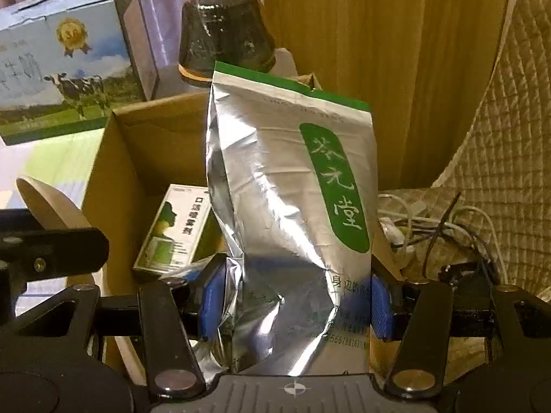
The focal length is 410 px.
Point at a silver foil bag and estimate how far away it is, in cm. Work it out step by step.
Pixel: (290, 161)
Edge pixels: (217, 218), (374, 223)
Span in pixels = √((374 − 217)² + (223 − 218)²) = 157 px
Physical span ≈ 5.0 cm
Distance from the camera = focal length × physical span / span in pixels = 410 × 5.0 / 157 = 13.1 cm
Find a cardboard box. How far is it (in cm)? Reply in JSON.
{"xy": [61, 58], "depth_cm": 48.4}
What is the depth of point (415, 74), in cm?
80.8
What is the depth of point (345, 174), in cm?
13.5
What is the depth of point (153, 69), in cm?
63.3
